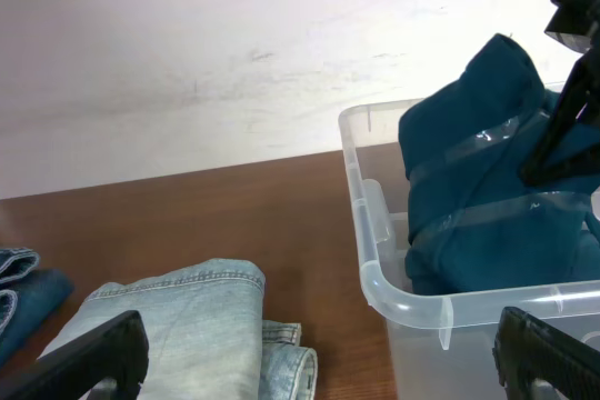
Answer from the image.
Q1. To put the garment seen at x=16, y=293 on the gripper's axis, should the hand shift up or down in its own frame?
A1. down

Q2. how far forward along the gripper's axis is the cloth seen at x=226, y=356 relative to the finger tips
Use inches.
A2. 4.0

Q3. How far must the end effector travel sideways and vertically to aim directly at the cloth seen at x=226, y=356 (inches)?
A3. left: 2.6; down: 5.1

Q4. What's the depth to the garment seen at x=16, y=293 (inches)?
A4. 11.9

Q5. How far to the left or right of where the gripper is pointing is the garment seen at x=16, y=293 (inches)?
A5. left: 10.3

